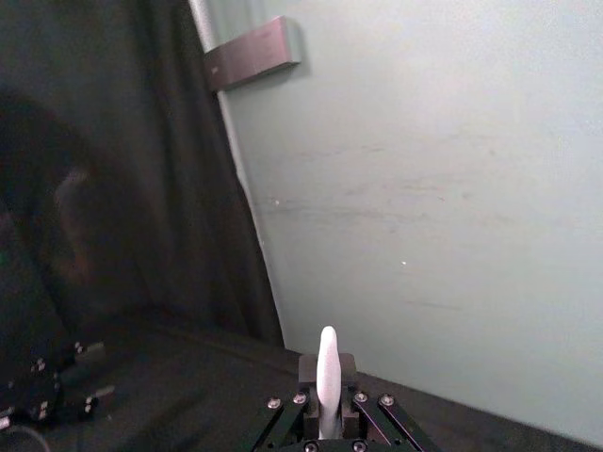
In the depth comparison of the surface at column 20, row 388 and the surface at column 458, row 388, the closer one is the surface at column 20, row 388.
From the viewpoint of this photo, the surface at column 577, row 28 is 19 inches away.
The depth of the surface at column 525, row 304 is 25 inches.
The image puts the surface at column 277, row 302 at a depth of 42 inches.
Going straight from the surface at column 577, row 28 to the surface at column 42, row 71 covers 35 inches.
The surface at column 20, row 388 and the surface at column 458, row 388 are 30 inches apart.
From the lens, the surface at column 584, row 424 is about 26 inches away.
